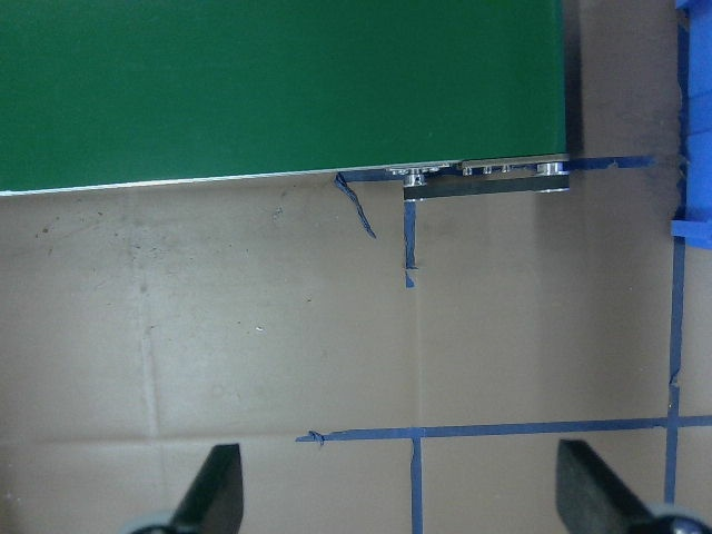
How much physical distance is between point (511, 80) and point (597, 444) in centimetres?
33.8

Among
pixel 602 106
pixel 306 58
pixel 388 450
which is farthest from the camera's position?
pixel 388 450

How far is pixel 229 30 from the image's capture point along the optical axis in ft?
1.24

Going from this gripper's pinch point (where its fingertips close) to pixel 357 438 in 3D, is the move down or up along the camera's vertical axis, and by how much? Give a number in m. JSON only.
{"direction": "down", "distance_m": 0.104}

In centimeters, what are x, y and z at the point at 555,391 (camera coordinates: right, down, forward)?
(18.1, 11.4, 47.6)

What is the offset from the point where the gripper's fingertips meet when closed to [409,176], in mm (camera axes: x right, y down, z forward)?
(29, -129, 247)

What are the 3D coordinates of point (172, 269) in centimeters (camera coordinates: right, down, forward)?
(-16.8, 0.2, 46.9)

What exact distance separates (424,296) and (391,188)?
10.1 centimetres

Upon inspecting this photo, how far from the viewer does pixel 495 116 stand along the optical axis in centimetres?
37.9

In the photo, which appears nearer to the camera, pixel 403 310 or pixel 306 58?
pixel 306 58

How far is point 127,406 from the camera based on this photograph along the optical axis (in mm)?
486

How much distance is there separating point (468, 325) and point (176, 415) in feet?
0.94

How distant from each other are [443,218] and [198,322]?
241mm

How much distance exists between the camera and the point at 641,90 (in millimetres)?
441

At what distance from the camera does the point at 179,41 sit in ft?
1.24

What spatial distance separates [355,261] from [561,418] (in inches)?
9.45

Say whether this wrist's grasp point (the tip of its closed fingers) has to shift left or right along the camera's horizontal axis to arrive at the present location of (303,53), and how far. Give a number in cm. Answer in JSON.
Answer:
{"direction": "left", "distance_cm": 5.2}

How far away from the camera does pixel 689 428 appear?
47.8 cm

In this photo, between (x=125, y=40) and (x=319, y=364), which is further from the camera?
(x=319, y=364)

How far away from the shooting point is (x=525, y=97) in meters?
0.38

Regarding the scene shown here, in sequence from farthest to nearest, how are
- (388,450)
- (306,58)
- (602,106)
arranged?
(388,450) > (602,106) > (306,58)

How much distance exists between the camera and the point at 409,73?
37.7cm

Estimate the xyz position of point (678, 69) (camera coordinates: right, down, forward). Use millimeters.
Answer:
(272, -168, 438)

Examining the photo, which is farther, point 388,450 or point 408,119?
point 388,450

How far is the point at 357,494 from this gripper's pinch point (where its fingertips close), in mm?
368

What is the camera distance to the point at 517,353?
472 millimetres

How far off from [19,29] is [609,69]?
1.537 feet
